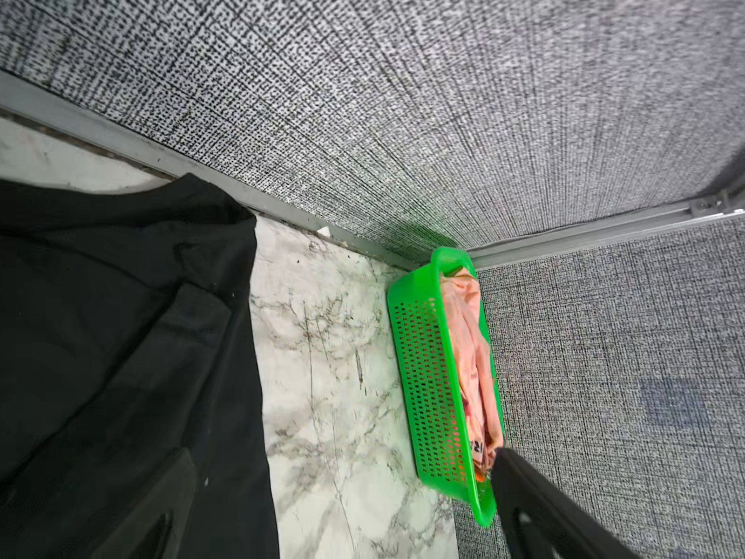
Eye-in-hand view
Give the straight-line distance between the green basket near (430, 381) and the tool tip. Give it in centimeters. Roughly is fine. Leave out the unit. 37
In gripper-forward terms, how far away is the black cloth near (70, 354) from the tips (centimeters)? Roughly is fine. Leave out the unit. 6
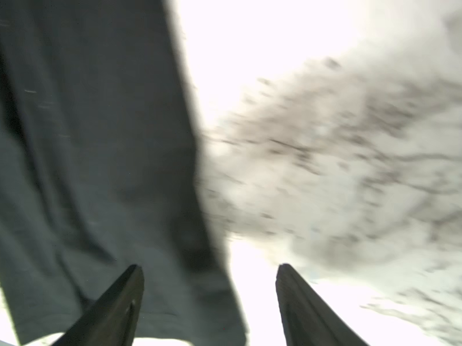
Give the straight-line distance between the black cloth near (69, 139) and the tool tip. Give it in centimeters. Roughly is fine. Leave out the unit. 12
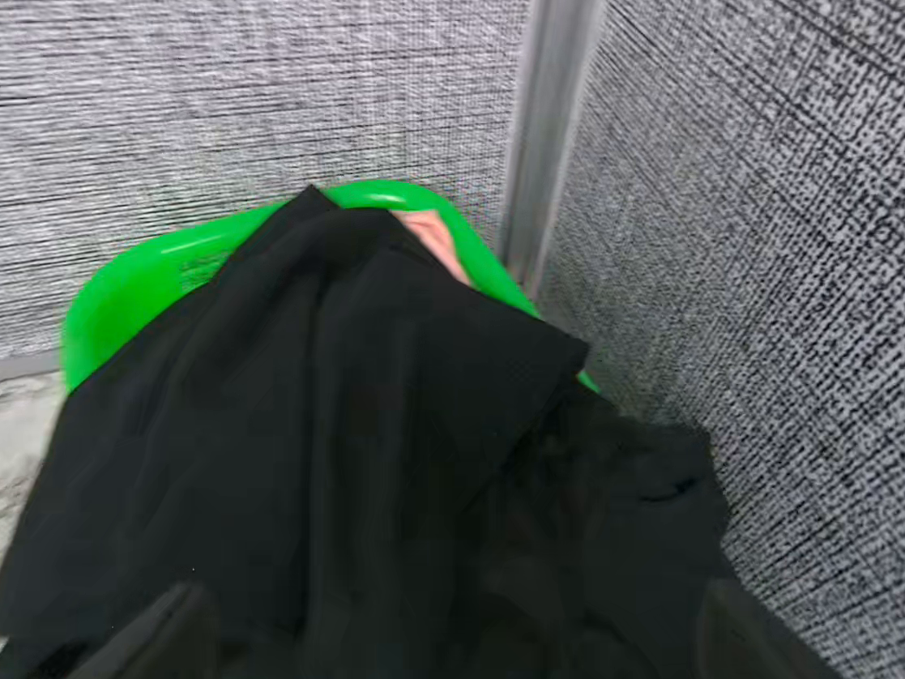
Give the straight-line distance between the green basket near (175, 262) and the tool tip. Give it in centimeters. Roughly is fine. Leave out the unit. 33
